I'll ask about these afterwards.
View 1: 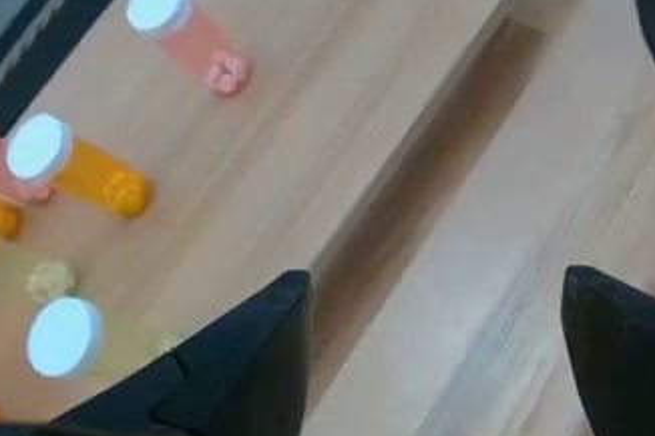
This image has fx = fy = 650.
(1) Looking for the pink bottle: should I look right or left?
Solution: left
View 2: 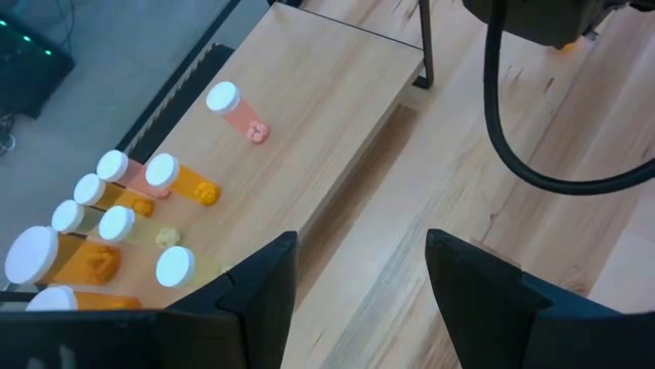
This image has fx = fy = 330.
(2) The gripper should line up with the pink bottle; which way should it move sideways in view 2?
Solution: left
